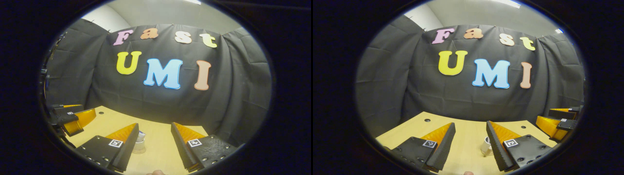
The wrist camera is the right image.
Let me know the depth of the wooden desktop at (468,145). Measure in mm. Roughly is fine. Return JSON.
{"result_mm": 365}
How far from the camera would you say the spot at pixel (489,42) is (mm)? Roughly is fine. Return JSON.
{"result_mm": 725}
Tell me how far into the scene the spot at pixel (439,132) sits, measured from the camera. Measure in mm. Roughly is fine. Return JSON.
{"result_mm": 96}
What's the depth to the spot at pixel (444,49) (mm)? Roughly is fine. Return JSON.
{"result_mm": 783}
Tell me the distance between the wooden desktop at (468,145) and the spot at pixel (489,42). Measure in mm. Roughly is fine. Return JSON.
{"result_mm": 1103}
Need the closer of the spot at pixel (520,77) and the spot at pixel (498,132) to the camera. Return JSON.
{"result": "spot at pixel (498,132)"}
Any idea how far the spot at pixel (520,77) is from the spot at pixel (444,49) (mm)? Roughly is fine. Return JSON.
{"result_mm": 940}
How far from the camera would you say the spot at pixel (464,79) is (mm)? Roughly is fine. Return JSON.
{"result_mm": 779}
